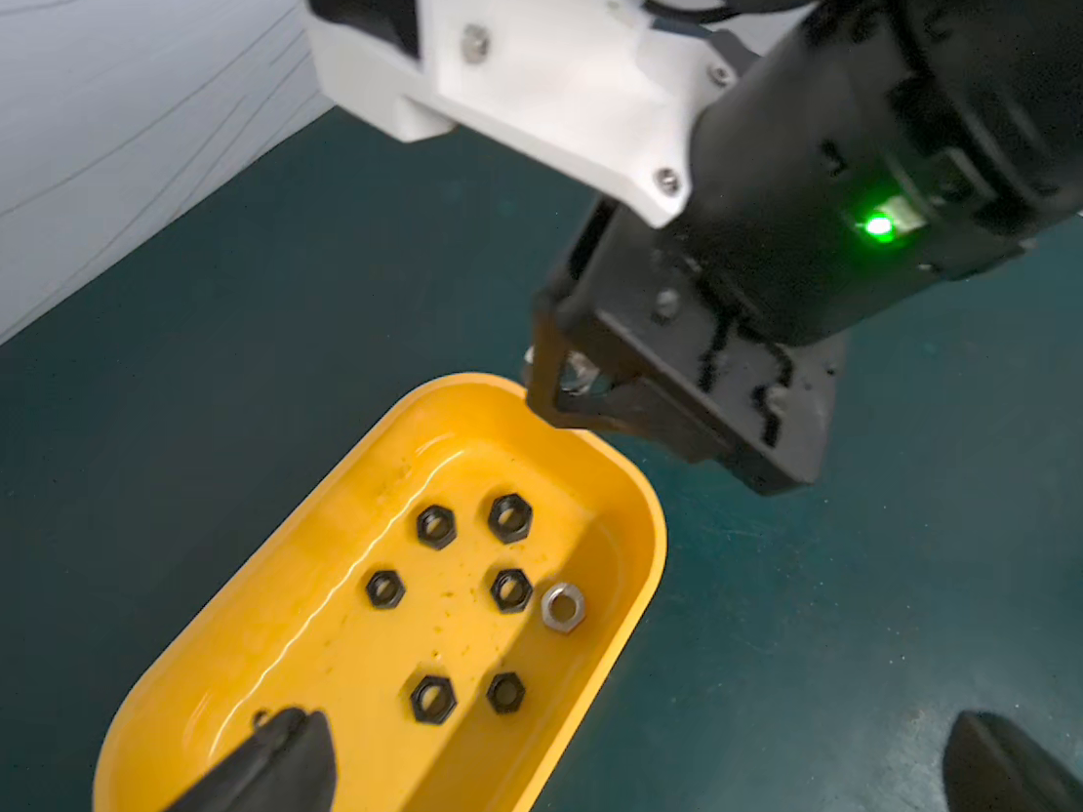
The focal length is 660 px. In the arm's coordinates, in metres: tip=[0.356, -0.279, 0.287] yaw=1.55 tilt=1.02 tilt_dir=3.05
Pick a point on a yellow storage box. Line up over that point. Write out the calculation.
Yellow storage box: pixel (361, 774)
Spot straight below the gripper: (580, 791)
Offset right in the image ≈ -0.106 m
Offset up in the image ≈ 0.006 m
Image right, in the arm's axes = (cos(yaw), sin(yaw)) = (cos(1.55), sin(1.55)) = (0.021, 1.000)
Image up, in the arm's axes = (-sin(yaw), cos(yaw)) = (-1.000, 0.021)
Move = offset right × image right + offset up × image up = -0.106 × (0.021, 1.000) + 0.006 × (-1.000, 0.021) = (-0.008, -0.106) m
Target = tip + move = (0.356, -0.279) + (-0.008, -0.106) = (0.348, -0.385) m
Distance to move = √((-0.008)² + (-0.106)²) = 0.106 m
Lined up to begin with (within 0.02 m)? 0.106 ≥ 0.02, so no
